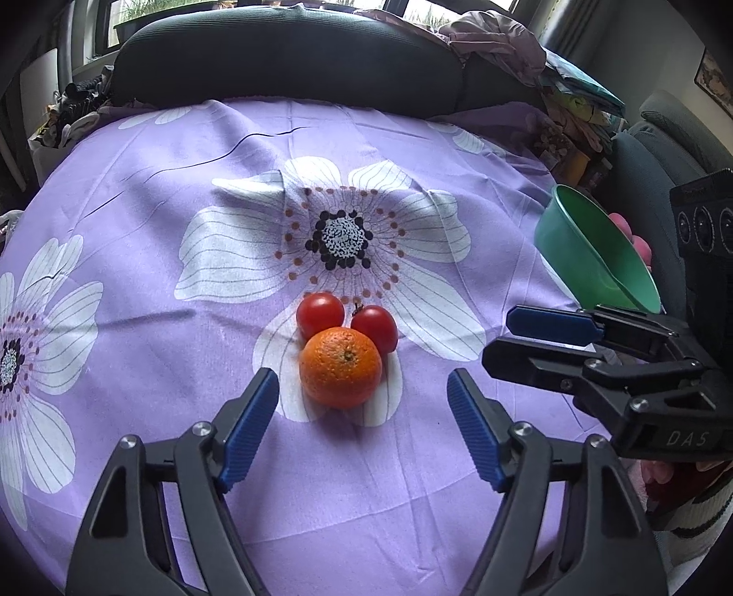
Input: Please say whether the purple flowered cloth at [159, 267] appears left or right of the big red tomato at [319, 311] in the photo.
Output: left
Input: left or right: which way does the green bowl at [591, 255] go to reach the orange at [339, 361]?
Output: left
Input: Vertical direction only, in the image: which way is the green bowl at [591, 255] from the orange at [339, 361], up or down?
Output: up
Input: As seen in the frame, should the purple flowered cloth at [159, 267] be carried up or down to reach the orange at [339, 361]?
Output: down
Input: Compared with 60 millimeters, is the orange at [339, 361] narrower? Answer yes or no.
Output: yes
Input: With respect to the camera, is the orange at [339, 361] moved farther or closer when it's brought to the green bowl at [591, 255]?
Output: farther
